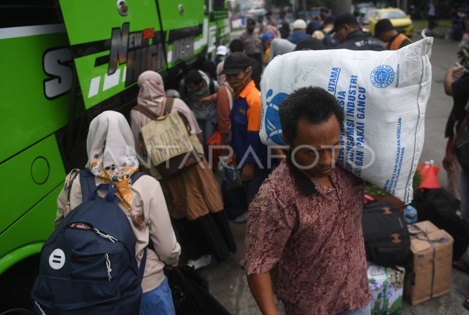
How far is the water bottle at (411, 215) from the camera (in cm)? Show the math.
Edges: (410, 205), (410, 223)
True size ≈ 17.5 cm
Size in the image = 223 - 205 = 18 px
Focal length ≈ 360 px
Depth = focal length · true size / size in the image = 360 · 17.5 / 18 = 350.0 cm
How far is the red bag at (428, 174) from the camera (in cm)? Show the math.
Edges: (429, 160), (429, 189)
True size ≈ 30.1 cm
Size in the image = 189 - 160 = 29 px
Depth = focal length · true size / size in the image = 360 · 30.1 / 29 = 373.7 cm
